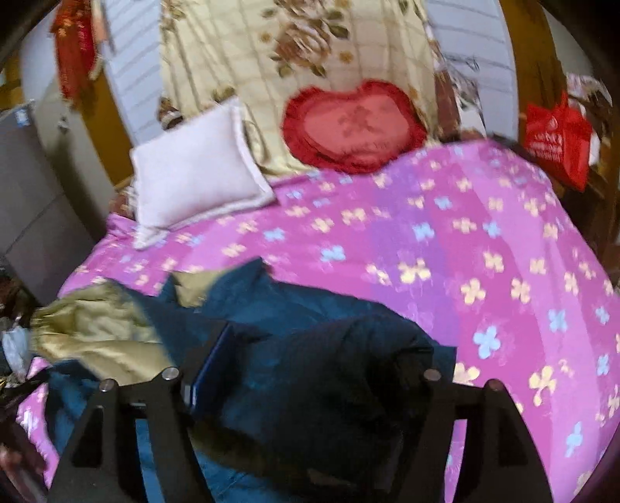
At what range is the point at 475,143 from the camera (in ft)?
1.688

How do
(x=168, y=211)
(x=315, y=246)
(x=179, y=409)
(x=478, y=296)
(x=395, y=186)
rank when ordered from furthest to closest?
(x=168, y=211)
(x=395, y=186)
(x=315, y=246)
(x=478, y=296)
(x=179, y=409)

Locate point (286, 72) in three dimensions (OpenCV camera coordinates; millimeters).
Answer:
(-43, -618, 576)

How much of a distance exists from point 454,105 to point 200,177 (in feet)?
2.545

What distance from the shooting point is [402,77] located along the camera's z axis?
0.528 m

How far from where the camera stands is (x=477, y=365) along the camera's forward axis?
0.585ft

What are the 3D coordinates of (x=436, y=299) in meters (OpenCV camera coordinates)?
(0.167, 0.043, 0.253)

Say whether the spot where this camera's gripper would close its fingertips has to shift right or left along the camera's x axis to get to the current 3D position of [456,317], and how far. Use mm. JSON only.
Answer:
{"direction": "right", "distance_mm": 181}

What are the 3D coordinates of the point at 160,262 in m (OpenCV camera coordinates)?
(-0.319, -0.004, 0.477)

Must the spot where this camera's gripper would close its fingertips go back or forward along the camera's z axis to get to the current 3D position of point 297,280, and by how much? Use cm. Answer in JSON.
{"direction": "forward", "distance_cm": 20.7}

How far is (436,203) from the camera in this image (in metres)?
0.392

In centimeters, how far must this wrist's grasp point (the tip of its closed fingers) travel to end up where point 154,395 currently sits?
8.5

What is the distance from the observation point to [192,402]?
0.214ft

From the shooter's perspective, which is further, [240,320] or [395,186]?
[395,186]

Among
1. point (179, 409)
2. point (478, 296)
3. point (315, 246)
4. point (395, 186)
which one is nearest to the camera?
point (179, 409)

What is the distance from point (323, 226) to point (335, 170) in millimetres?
329

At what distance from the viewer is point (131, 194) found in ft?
2.437

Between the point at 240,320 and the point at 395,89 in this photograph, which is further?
the point at 395,89

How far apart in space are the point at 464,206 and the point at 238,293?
42.8 cm

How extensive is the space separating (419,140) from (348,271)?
570mm

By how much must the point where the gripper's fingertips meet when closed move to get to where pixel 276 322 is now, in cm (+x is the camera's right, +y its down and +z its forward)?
(-2.6, 2.6, 12.0)

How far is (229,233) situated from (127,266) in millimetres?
324

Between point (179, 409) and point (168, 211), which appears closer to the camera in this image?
point (179, 409)

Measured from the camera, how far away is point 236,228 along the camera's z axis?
49.0 centimetres

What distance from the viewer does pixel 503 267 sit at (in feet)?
0.813

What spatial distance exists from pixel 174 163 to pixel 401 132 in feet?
2.212

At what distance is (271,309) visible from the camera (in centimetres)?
26.3
